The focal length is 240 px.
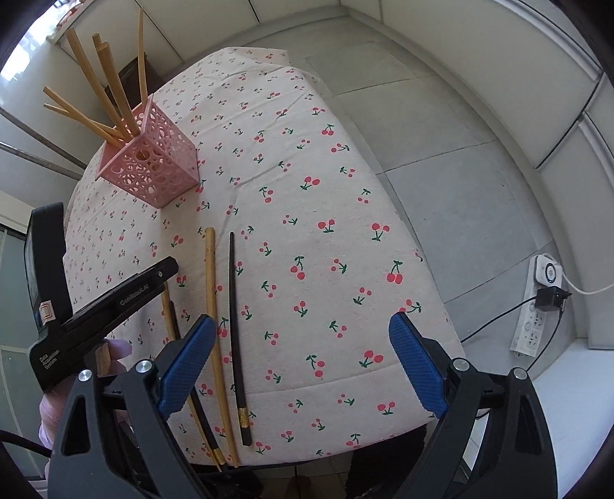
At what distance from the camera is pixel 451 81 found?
45.3 cm

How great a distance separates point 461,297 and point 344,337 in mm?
340

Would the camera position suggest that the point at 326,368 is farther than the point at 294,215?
No

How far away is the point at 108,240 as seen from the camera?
10.71 inches

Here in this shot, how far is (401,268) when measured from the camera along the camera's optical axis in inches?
6.62

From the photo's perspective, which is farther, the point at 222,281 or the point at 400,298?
the point at 222,281

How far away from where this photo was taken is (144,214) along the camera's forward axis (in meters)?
0.257

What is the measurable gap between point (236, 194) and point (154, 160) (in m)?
0.093

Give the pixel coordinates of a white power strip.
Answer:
(537,307)

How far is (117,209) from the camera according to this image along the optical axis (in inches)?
11.11

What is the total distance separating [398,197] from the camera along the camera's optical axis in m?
0.448

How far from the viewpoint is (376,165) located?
0.477 m

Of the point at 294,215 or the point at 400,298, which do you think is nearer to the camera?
the point at 400,298

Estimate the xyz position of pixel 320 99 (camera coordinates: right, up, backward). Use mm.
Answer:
(21, 185, -240)

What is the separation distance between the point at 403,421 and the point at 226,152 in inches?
12.35

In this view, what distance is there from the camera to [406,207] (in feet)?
1.441

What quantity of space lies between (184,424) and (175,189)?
0.260 meters

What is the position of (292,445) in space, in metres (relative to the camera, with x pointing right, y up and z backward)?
(-0.009, -0.162, -0.152)
